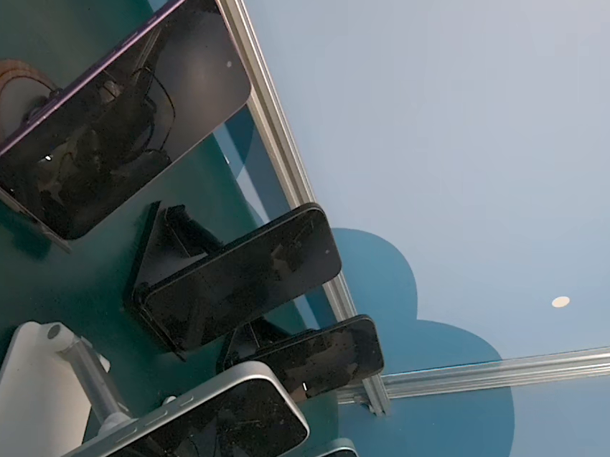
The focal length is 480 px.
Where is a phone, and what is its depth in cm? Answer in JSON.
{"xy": [167, 85], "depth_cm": 24.9}
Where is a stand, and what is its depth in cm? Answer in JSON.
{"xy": [52, 384], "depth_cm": 26.7}
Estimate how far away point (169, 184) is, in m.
0.435
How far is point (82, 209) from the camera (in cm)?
27.7
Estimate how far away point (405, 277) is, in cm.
73.3
